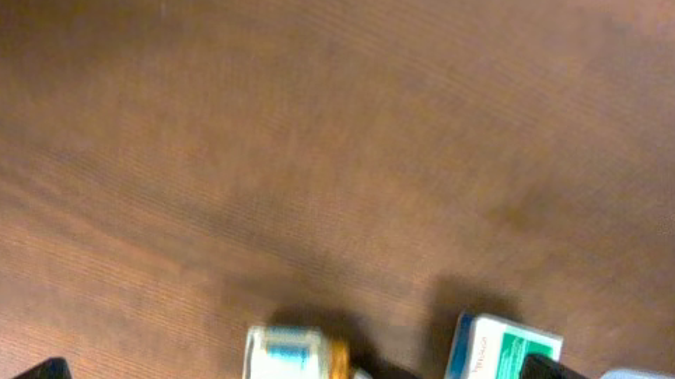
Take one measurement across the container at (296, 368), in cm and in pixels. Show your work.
Actual size: about 5.2 cm
Edges: (243, 370), (348, 375)
Size in the image = sqrt((348 - 243)^2 + (375 - 370)^2) = 105 px
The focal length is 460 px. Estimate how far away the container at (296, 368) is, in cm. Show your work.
Depth = focal length * actual size / size in the image = 460 * 5.2 / 105 = 22.8 cm
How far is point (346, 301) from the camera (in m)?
0.268
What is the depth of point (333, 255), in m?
0.271
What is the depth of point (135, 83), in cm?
27.0
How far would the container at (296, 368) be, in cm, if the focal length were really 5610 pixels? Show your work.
Depth = focal length * actual size / size in the image = 5610 * 5.2 / 105 = 277.8 cm
